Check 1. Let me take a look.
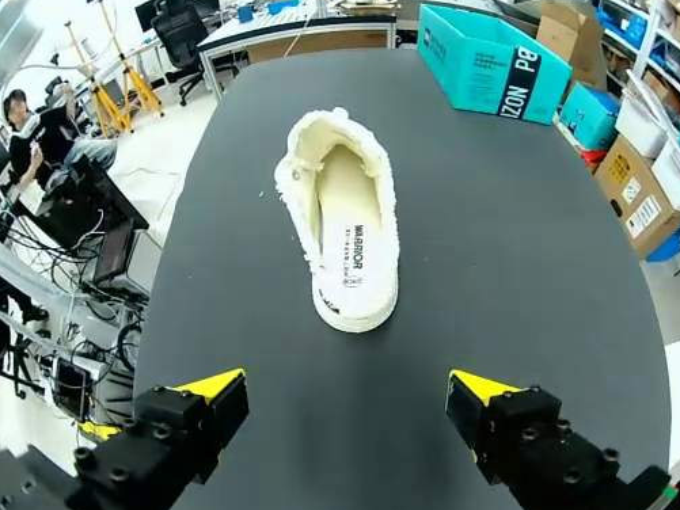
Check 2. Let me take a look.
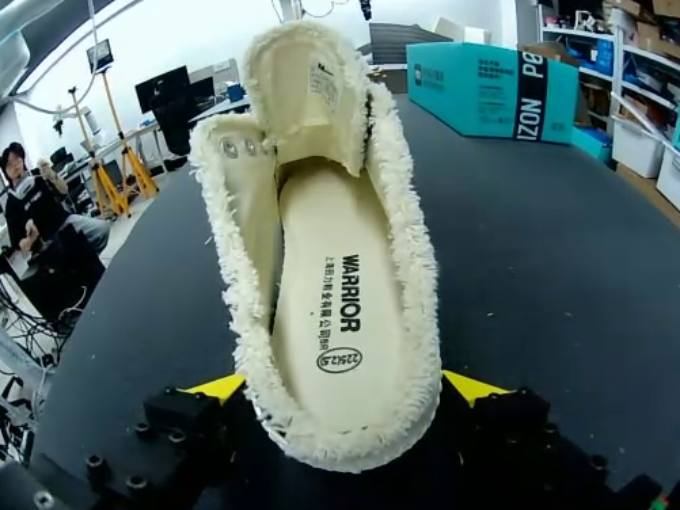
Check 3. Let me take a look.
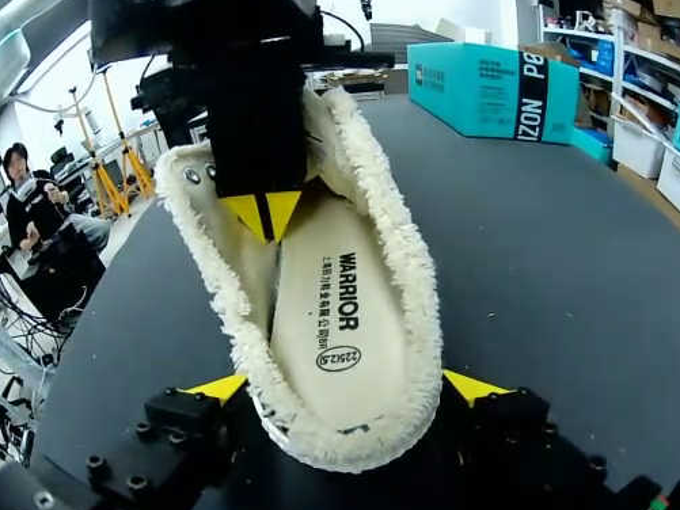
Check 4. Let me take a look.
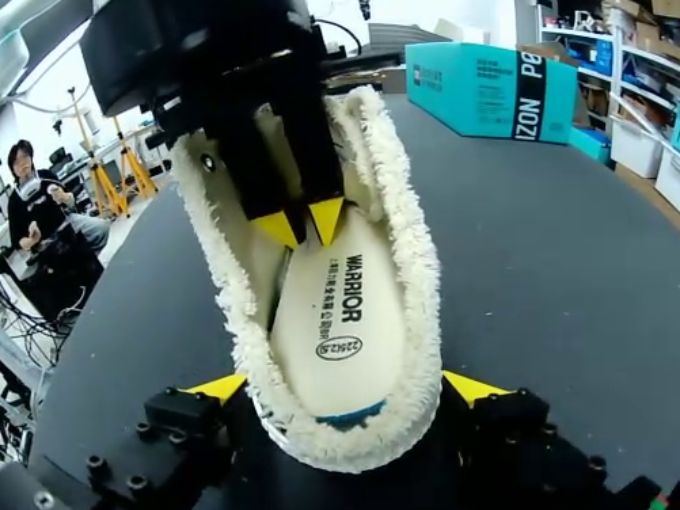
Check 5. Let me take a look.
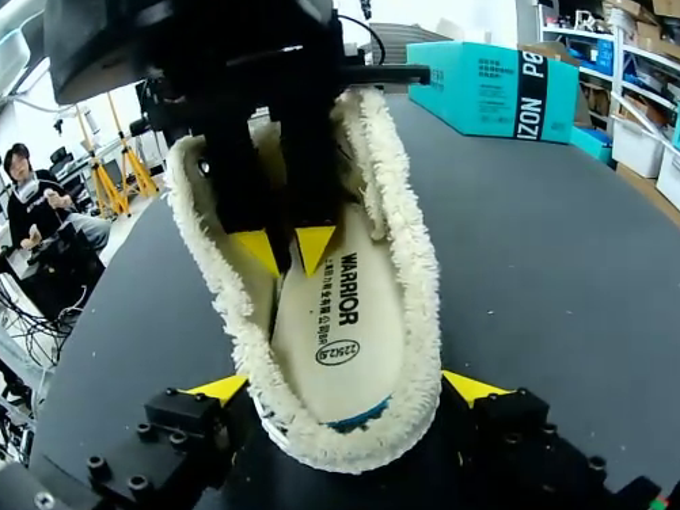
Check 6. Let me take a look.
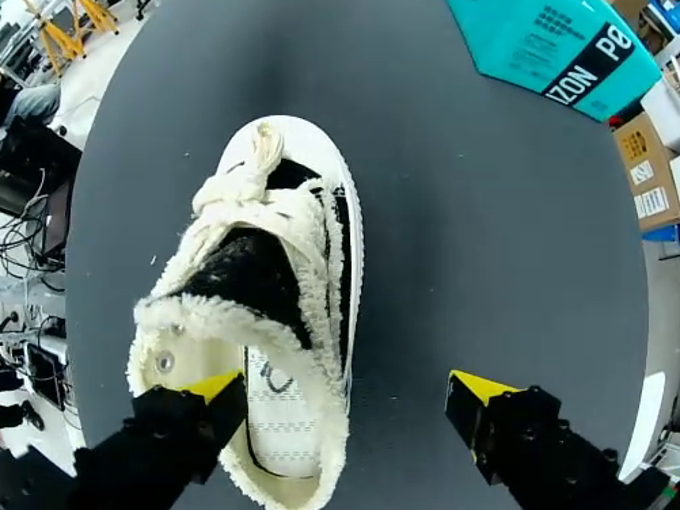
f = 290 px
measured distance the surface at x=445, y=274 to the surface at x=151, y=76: 15 inches.
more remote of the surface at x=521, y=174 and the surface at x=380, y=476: The surface at x=521, y=174.
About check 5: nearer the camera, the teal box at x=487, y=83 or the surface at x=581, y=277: The surface at x=581, y=277.
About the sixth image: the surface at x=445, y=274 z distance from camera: 8 inches.
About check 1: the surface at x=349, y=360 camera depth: 9 inches.
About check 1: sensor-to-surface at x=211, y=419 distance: 3 inches.
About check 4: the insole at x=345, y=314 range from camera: 4 inches.
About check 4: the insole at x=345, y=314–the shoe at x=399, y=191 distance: 2 inches.
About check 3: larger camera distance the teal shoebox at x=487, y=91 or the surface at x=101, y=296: The teal shoebox at x=487, y=91.
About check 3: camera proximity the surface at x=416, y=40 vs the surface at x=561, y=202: The surface at x=561, y=202.
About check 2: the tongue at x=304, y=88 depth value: 5 inches.
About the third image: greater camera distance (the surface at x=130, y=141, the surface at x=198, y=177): The surface at x=130, y=141.
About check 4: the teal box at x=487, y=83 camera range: 12 inches.
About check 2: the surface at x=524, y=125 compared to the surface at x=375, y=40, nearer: The surface at x=524, y=125.
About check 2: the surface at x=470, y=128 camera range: 14 inches.
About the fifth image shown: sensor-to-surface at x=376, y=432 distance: 3 inches.
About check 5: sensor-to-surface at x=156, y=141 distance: 105 inches.
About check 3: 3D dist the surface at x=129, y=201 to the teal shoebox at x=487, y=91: 139 inches.
